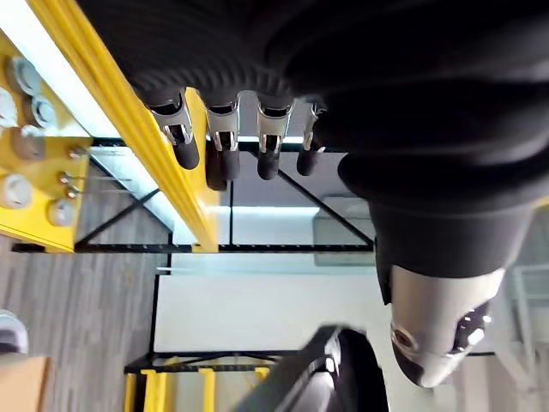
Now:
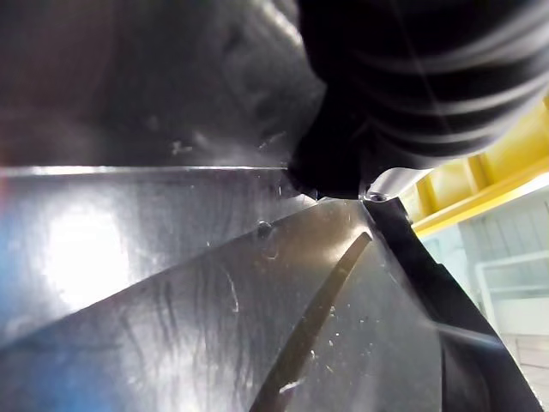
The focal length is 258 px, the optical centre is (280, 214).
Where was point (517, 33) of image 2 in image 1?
moved
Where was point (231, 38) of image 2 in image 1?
moved
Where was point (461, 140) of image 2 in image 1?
moved
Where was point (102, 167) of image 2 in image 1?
out of view
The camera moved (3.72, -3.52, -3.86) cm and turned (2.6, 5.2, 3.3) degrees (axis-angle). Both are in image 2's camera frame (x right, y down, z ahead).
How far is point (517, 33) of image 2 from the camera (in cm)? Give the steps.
Same point in image 1: it moved, so can't triangulate
Estimated depth: about 6.7 cm
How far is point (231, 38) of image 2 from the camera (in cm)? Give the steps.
Same point in image 1: it moved, so can't triangulate
Estimated depth: about 7.9 cm
